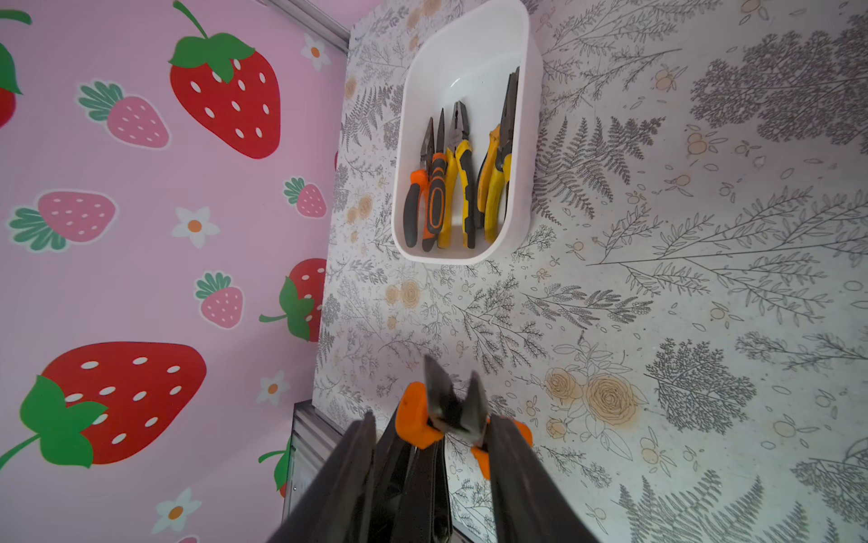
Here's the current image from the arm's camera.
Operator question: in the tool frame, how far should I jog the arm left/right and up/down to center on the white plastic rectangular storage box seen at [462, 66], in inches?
Shift 1.6 in right and 5.0 in up.
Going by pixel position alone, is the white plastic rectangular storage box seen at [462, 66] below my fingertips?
No.
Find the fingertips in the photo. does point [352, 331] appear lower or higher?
In the photo, point [352, 331] appears higher than the fingertips.
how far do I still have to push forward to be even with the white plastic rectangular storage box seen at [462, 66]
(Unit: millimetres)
It's 389 mm.
